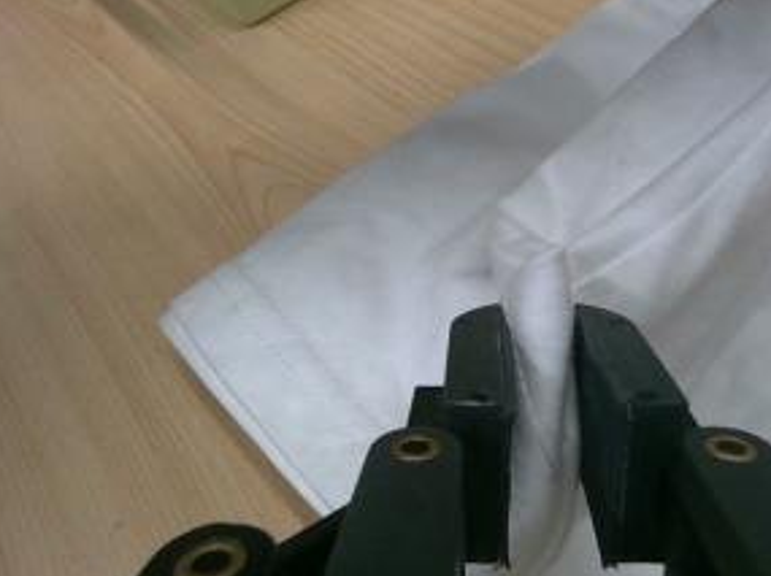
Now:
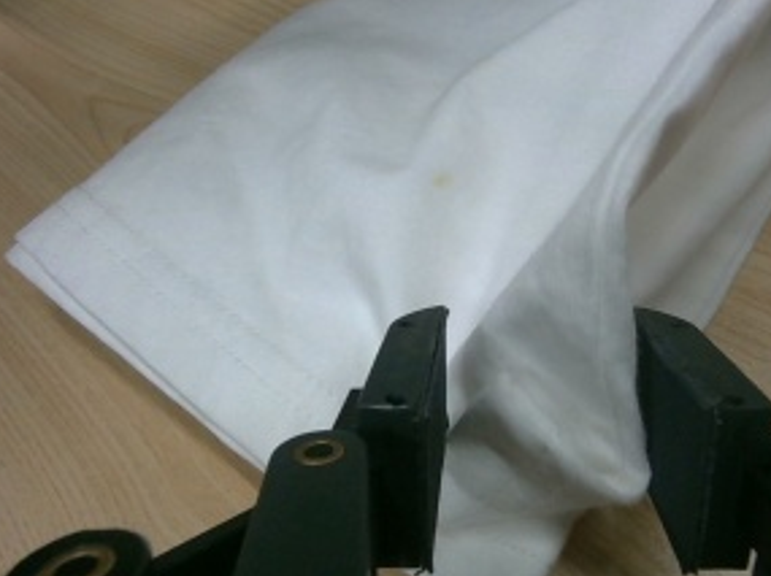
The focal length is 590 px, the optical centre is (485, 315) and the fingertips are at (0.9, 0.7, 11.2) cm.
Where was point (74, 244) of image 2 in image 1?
[225, 321]
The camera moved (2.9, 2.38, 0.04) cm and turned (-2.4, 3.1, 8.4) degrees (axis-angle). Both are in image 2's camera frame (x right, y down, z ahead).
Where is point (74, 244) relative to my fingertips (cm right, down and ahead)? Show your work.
Match in image 1: (225, 321)
Lens distortion: small
With the camera's turn undone = (225, 321) rotated by (2.4, -3.1, -8.4) degrees = (188, 337)
Disparity in x = 188 − 74 = 114 px
Pixels from centre = 188 − 485 = -297 px
Depth = (focal length × move right − pixels from centre × move ahead) / disparity = (590 × 2.9 − (-297) × 0.04) / 114 = (1711 − (-11.88)) / 114 = 1722.88 / 114 = 15.1 cm
Right of the camera = (x − centre x) × depth / focal length = (74 − 485) × 15.1 / 590 = -10.5 cm
Down from the camera = (y − centre y) × depth / focal length = (244 − 315) × 15.1 / 590 = -1.8 cm
From the fingertips = (right, down, depth) − fingertips = (-10.5, -1.8, 15.1) − (0.9, 0.7, 11.2) = (-11.4, -2.5, 3.9) cm
Between the fingers? no
